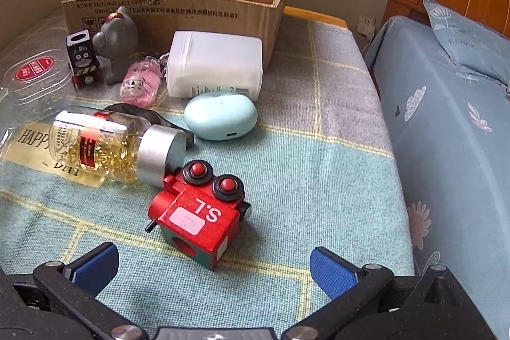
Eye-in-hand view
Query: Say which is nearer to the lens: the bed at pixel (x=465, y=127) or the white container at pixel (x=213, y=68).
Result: Going with the white container.
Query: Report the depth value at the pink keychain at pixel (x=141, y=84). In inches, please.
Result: Roughly 9.7 in.
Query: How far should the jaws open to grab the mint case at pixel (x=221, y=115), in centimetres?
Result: Just about 5.8 cm.
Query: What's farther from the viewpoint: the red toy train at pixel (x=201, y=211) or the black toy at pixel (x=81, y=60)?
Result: Farther: the black toy
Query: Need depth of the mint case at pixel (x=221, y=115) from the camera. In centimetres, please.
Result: Somewhere near 22.3 cm.
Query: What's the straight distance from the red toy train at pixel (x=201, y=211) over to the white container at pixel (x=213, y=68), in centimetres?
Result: Looks like 13.9 cm.
